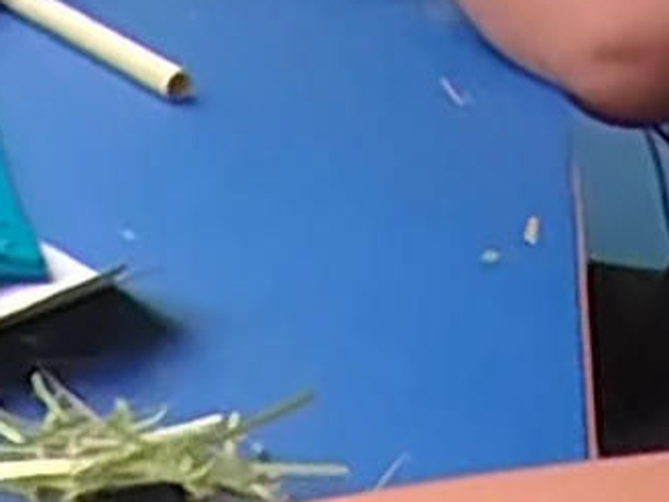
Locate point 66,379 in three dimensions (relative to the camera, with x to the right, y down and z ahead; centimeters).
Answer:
(-9.7, 4.6, 55.4)

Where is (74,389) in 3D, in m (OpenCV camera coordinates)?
(-0.093, 0.049, 0.549)

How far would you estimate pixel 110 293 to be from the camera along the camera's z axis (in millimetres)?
602

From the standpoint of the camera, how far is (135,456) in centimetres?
49.5

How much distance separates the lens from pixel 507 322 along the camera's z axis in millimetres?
653

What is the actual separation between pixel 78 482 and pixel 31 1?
523mm

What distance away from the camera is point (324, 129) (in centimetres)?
84.5

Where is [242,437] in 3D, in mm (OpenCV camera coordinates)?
(-31, 64, 529)

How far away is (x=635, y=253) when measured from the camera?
1210mm

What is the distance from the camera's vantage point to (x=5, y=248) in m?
0.63

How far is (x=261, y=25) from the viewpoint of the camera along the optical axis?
39.27 inches

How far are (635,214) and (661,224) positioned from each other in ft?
0.07

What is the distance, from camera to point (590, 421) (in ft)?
1.90

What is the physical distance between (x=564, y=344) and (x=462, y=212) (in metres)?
0.14

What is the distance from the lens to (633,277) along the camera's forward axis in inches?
48.34
